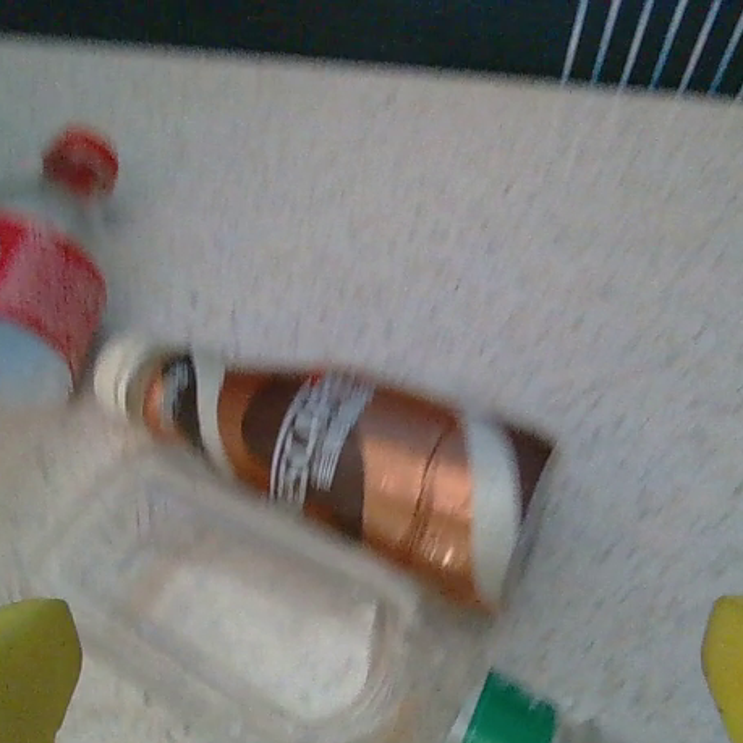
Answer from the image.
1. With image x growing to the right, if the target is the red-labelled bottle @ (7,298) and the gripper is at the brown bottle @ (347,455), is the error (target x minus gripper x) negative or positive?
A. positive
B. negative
B
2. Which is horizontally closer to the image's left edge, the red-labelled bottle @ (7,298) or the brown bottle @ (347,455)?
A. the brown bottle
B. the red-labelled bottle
B
